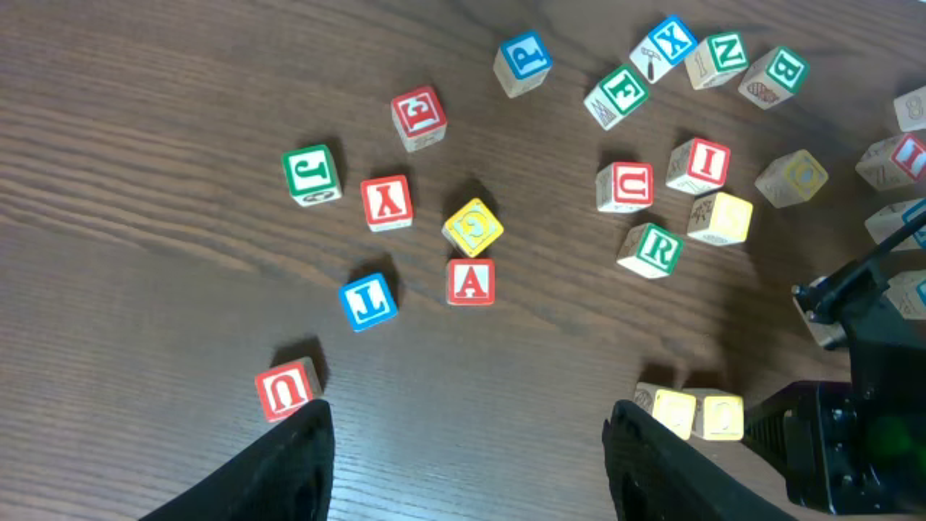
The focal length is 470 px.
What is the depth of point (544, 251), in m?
0.352
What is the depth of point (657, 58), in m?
0.352
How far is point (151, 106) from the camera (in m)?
0.326
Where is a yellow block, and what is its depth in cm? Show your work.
Location: (473, 229)
Opposite edges: (454, 244), (490, 213)
Apparent size = sqrt((490 - 454)^2 + (244 - 213)^2) = 48 px
Physical size ≈ 3.2 cm
Depth = focal length * physical size / apparent size = 470 * 3.2 / 48 = 31.3 cm
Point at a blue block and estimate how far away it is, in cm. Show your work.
Location: (368, 303)
Opposite edges: (345, 312), (390, 292)
Apparent size = sqrt((390 - 345)^2 + (312 - 292)^2) = 49 px
Physical size ≈ 3.1 cm
Depth = focal length * physical size / apparent size = 470 * 3.1 / 49 = 29.7 cm
